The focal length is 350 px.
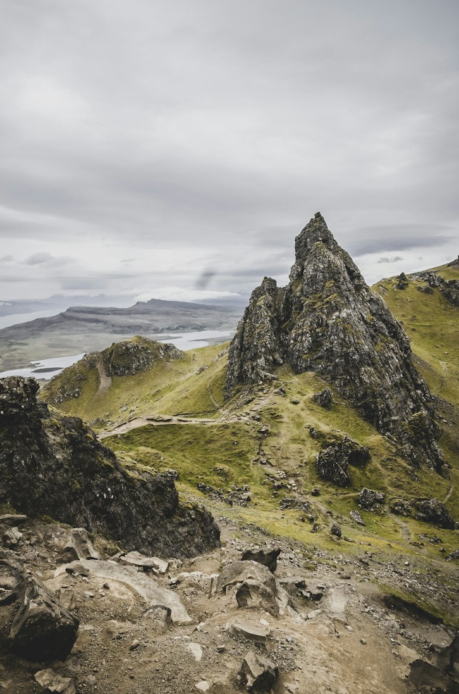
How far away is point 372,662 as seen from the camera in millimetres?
25917

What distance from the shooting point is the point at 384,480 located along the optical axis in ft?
256

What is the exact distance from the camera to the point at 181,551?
37093 millimetres

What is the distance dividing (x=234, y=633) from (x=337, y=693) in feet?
19.3

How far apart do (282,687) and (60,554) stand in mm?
14775

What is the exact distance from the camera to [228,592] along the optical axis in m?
27.5

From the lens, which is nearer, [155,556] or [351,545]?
[155,556]

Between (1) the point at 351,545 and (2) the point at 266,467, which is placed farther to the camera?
(2) the point at 266,467

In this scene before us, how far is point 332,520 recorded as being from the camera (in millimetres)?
65415

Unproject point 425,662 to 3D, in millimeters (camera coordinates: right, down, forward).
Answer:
(12623, 20088, 25194)

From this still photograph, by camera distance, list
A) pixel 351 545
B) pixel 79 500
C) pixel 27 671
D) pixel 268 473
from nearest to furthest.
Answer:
pixel 27 671, pixel 79 500, pixel 351 545, pixel 268 473

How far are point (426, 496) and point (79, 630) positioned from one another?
76443mm

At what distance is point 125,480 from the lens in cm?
3581

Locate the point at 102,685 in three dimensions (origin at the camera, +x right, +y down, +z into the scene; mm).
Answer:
(-5078, 13456, 15984)

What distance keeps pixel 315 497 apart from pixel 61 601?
198ft

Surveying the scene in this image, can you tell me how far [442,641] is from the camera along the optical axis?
108 feet

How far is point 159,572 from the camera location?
95.8 ft

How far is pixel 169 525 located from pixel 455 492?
7447cm

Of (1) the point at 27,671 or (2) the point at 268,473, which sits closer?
(1) the point at 27,671

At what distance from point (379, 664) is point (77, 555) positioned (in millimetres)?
21158

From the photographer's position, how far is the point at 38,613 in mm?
15156

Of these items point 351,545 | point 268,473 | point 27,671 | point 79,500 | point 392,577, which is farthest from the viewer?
point 268,473

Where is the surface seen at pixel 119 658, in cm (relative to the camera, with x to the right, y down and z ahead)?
(-497, 1399, 1791)
